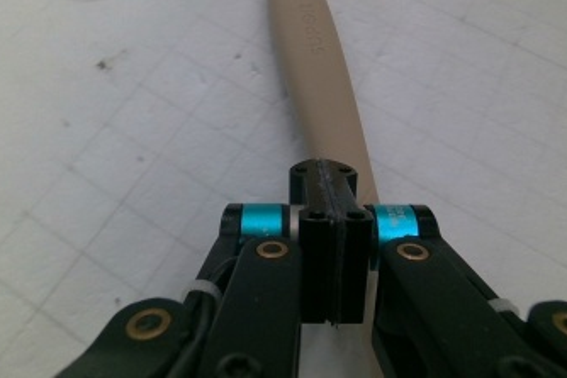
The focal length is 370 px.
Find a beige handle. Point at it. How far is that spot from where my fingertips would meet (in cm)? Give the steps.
Where the fingertips would meet: pixel (316, 195), depth: about 11.2 cm
Beige handle: pixel (311, 60), depth: about 11.5 cm
Forward = object depth - fingertip depth = 11.5 - 11.2 = 0.3 cm
Right of the fingertips: about -0.1 cm
Down from the fingertips: about -4.2 cm
Distance = sqrt(forward^2 + right^2 + down^2) = sqrt(0.3^2 + (-0.1)^2 + (-4.2)^2) = 4.2 cm
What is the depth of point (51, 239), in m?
0.115
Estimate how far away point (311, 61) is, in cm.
11.5
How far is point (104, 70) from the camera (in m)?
0.140
